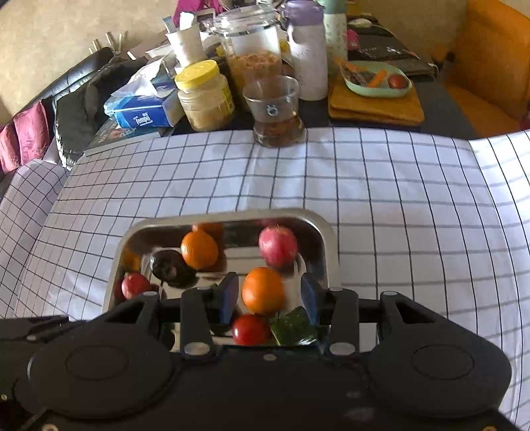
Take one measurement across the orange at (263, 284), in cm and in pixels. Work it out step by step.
Real span: about 4.3 cm
Endpoints: (263, 267), (263, 314)
Span in pixels = 314 - 267 = 47 px
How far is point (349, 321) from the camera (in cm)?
6.9
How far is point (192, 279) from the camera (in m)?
0.27
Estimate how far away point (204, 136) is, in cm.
39.8
